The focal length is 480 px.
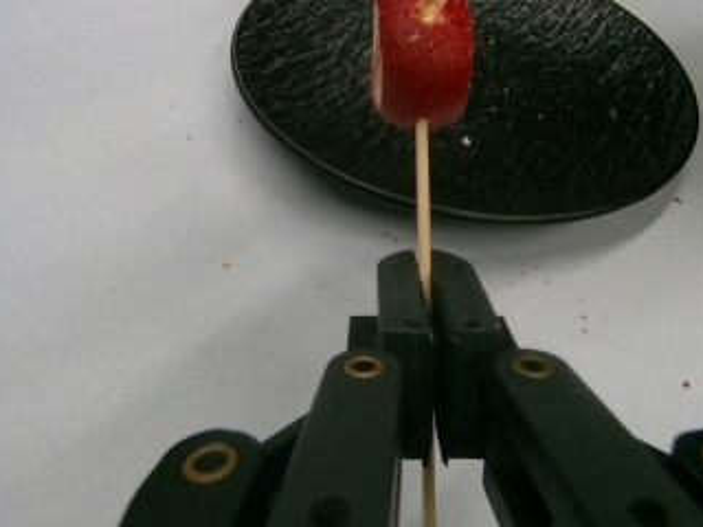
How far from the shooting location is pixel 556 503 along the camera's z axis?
4.8 centimetres

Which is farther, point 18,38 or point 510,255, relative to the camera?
point 18,38

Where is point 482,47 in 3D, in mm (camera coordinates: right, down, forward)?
(67, -112, 242)

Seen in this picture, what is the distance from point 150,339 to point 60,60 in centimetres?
16.3

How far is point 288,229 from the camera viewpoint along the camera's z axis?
0.178 metres

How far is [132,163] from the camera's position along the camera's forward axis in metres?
0.194

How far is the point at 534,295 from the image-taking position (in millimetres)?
166

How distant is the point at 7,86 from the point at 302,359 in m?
0.189

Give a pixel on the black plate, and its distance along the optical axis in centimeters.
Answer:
(567, 121), 20.8 centimeters

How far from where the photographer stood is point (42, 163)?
0.192m

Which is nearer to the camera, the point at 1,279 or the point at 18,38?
the point at 1,279

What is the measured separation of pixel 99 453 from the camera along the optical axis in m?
0.131

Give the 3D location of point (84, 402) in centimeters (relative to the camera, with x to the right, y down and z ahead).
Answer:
(-7.6, 4.0, 13.9)

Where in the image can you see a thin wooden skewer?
(422, 198)

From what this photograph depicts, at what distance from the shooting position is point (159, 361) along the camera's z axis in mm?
147

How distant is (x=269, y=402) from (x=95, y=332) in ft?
0.196

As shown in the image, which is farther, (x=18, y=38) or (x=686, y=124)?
(x=18, y=38)

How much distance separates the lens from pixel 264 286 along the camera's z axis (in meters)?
0.163
